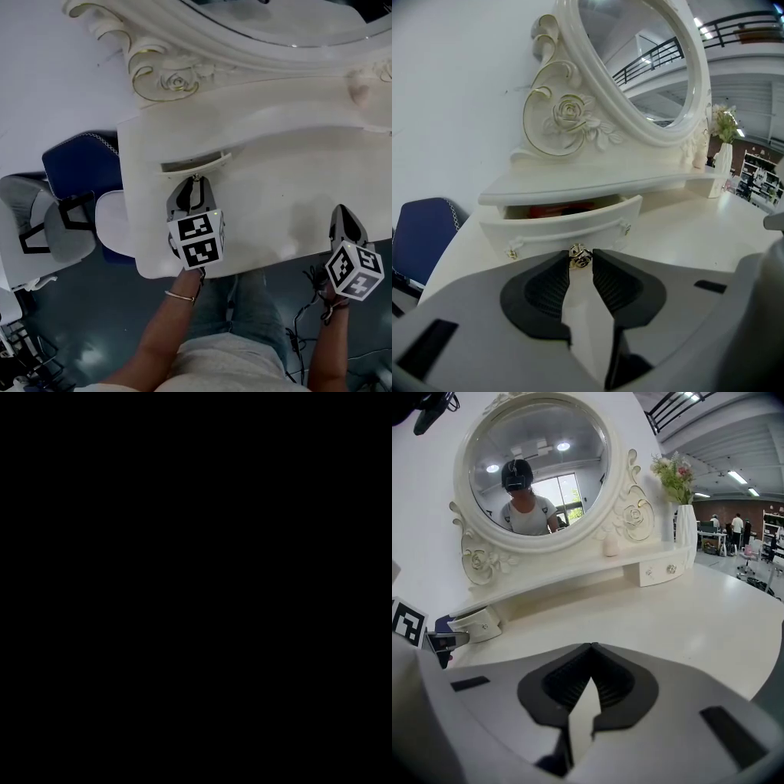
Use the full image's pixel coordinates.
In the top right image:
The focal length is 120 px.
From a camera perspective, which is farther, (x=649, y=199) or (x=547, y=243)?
(x=649, y=199)

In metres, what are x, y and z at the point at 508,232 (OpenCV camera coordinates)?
(-0.072, 0.034, 0.092)

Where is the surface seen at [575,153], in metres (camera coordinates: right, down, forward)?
(-0.023, -0.082, 0.218)

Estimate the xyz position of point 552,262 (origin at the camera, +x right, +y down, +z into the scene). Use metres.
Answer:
(-0.025, 0.049, 0.078)

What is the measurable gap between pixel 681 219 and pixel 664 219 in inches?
1.77

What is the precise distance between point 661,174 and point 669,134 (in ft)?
0.604

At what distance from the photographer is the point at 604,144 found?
0.762ft

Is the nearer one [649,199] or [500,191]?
[500,191]

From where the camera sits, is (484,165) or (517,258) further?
(484,165)

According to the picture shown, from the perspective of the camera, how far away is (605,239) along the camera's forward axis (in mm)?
117

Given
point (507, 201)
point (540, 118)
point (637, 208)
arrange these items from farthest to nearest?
point (540, 118), point (637, 208), point (507, 201)

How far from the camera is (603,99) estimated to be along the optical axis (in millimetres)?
185

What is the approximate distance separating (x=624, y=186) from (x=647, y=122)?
7.95 inches

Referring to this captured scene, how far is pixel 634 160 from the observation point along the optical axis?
275 mm

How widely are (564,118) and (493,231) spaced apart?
188mm

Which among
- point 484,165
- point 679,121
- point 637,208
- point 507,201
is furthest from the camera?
point 679,121

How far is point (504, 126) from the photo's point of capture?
0.602 ft

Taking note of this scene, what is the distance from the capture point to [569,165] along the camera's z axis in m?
0.225

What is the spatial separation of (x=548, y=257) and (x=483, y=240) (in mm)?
155

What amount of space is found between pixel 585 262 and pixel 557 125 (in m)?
0.205

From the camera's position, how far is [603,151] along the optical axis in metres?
0.240

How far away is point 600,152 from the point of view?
23.8 centimetres

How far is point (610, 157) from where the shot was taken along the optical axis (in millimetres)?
251
